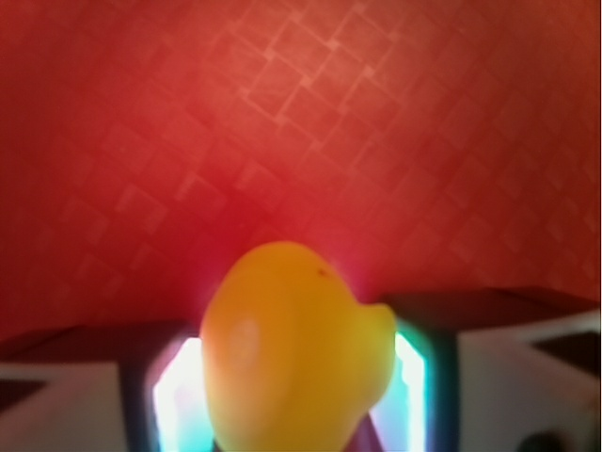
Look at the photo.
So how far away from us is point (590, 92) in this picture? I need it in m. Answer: Measured from the camera, point (590, 92) is 0.07 metres away.
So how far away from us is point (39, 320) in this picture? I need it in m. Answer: Measured from the camera, point (39, 320) is 0.07 metres away.
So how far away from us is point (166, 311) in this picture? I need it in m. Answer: Measured from the camera, point (166, 311) is 0.07 metres away.
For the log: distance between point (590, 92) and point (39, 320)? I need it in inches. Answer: The estimated distance from point (39, 320) to point (590, 92) is 6 inches.
